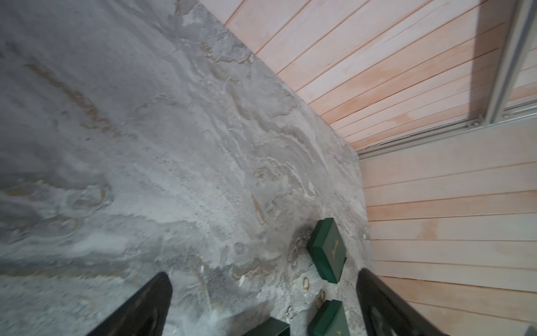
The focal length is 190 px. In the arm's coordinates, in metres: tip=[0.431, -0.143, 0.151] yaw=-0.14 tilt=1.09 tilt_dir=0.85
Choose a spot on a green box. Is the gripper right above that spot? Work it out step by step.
Green box: pixel (327, 250)
Where the gripper would land: (162, 265)
Gap right in the image ≈ 0.278 m
Gap up in the image ≈ 0.011 m
Image right, in the arm's axes = (cos(yaw), sin(yaw)) = (cos(-0.14), sin(-0.14)) = (0.990, -0.140)
Image up, in the arm's axes = (-sin(yaw), cos(yaw)) = (0.140, 0.990)
Move = gap right · image right + gap up · image up = 0.278 · (0.990, -0.140) + 0.011 · (0.140, 0.990) = (0.277, -0.028) m
Goal = tip + move = (0.431, -0.143) + (0.277, -0.028) = (0.708, -0.171) m
Distance to move = √(0.277² + (-0.028)²) = 0.278 m
Lined up (within 0.02 m)? 0.278 ≥ 0.02, so no
